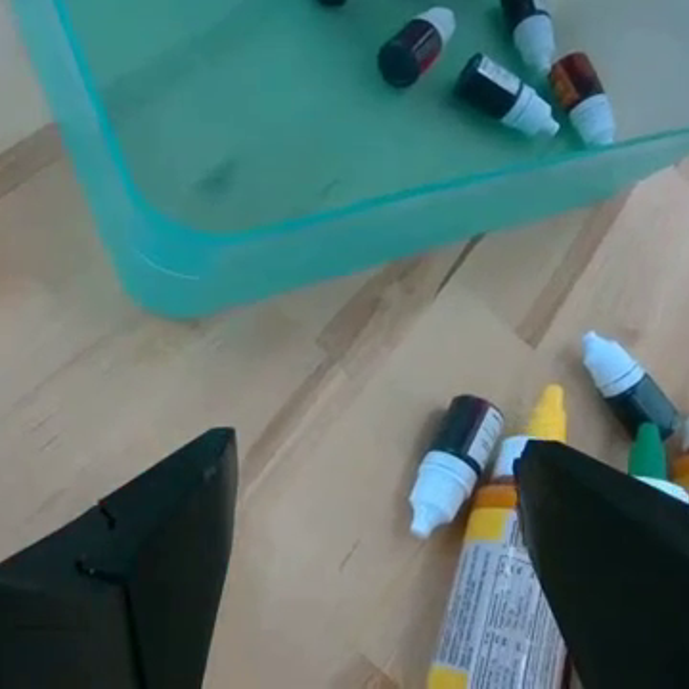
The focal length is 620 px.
<question>Suppose the small dark bottle at (408, 54) stays put and the white cap at (613, 366) is blown toward it. Would the white cap at (613, 366) drift to the right in the photo?
1. no
2. yes</question>
<answer>1</answer>
<question>If a cord tied at the lens exactly reached the small dark bottle at (408, 54), would it be too short for the yellow-capped bottle at (502, 644)?
1. yes
2. no</question>
<answer>2</answer>
<question>From this camera angle, which side of the white cap at (613, 366) should you search to find the small dark bottle at (408, 54): left or right?
1. right
2. left</question>
<answer>2</answer>
<question>To make the yellow-capped bottle at (502, 644) as far from the camera as the small dark bottle at (408, 54), which way would the yellow-capped bottle at (502, 644) need to move, away from the camera or toward the camera?
1. away from the camera
2. toward the camera</question>
<answer>1</answer>
